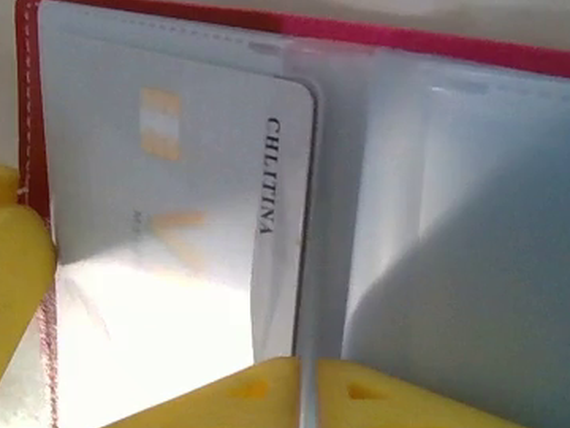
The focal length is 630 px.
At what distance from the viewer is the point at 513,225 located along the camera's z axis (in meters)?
0.074

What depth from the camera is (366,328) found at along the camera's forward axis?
0.091 m

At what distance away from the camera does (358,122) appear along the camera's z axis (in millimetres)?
84

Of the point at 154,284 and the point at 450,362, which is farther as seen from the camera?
the point at 154,284

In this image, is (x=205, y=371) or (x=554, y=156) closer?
(x=554, y=156)

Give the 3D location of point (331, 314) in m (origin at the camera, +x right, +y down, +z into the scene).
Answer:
(0.007, 0.015, 0.095)

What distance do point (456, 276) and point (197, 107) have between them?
0.159 feet

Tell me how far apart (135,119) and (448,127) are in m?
0.058

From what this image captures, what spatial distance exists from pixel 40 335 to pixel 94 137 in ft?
0.199

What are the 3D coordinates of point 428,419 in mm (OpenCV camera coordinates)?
(17, 24, 74)

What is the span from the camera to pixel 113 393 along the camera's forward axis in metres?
0.137

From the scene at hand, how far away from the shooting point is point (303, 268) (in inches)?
3.77

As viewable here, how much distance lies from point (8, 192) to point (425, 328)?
0.090 metres

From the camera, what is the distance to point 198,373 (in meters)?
0.116

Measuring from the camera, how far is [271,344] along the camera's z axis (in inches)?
4.05

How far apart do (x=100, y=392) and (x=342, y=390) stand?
7.8 centimetres

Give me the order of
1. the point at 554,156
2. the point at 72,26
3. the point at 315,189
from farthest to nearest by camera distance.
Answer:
the point at 72,26 → the point at 315,189 → the point at 554,156

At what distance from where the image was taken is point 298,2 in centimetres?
8.9

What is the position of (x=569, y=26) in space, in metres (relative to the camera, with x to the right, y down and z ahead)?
(0.033, -0.021, 0.069)

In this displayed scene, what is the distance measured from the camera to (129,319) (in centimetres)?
12.6

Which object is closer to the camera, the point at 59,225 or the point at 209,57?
the point at 209,57

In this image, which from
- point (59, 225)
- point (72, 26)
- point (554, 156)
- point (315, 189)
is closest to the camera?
point (554, 156)

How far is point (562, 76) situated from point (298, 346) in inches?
2.21
